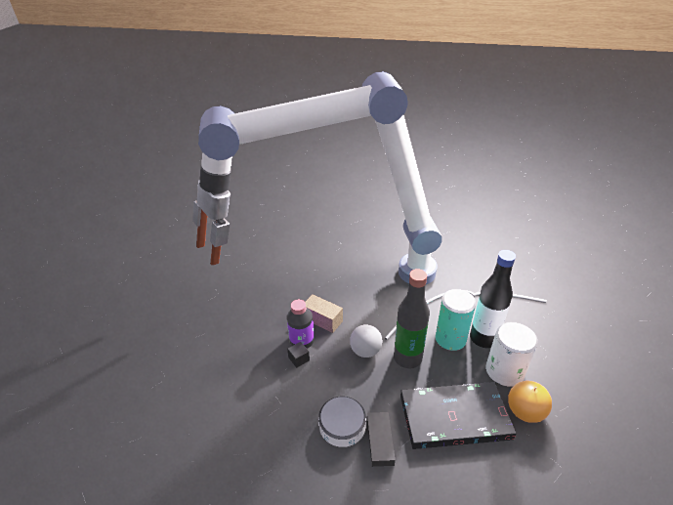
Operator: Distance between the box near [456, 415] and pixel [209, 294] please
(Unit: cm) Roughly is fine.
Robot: 63 centimetres
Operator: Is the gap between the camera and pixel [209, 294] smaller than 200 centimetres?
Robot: Yes
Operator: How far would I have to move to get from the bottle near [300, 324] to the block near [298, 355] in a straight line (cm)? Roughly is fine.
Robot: 6 centimetres
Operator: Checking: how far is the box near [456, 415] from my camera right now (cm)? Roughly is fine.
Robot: 83 centimetres
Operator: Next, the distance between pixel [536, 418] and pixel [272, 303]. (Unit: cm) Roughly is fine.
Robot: 60 centimetres
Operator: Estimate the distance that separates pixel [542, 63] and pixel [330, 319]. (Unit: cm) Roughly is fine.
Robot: 208 centimetres
